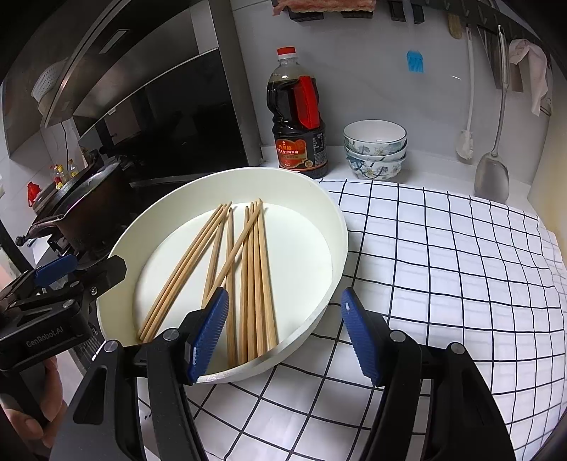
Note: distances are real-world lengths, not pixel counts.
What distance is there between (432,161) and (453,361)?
1.522 ft

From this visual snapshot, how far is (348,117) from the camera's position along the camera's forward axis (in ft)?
1.266

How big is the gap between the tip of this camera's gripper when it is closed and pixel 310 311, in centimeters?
7.6

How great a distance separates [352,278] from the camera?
9.43 inches

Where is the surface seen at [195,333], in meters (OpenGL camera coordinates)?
(-0.035, -0.036, -0.075)

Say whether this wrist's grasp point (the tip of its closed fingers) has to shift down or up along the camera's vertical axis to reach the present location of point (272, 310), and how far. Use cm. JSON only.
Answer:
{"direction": "down", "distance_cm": 2.9}

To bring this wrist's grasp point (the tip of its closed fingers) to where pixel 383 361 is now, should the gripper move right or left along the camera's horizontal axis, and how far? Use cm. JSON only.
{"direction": "right", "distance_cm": 3.4}

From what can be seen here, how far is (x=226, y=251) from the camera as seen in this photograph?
26.6cm

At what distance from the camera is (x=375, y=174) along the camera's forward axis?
33.8cm

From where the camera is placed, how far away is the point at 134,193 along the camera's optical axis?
0.360 metres

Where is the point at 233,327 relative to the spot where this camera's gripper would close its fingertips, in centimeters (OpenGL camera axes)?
(-5.1, -4.6, -6.4)

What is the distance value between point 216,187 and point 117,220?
0.647 ft

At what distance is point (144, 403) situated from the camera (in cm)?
14.7

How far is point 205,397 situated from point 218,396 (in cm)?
1.4

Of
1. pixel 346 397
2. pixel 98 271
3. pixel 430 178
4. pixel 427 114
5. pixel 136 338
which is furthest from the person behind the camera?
pixel 430 178

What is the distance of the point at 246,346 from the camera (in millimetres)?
179

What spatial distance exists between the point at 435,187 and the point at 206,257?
1.404 feet

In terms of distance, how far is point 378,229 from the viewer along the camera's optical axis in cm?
28.8

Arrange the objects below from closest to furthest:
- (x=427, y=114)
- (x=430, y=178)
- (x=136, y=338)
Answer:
(x=136, y=338)
(x=427, y=114)
(x=430, y=178)

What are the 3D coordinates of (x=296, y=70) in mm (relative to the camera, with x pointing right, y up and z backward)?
(19, 289, -284)

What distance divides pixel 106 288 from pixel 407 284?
0.282m

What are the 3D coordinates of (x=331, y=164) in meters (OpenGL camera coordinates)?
(0.102, 0.167, -0.445)

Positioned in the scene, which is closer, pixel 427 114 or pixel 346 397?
pixel 346 397

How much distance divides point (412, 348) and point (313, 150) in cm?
36.6

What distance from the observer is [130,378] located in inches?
2.13

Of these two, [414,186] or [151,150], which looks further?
[151,150]
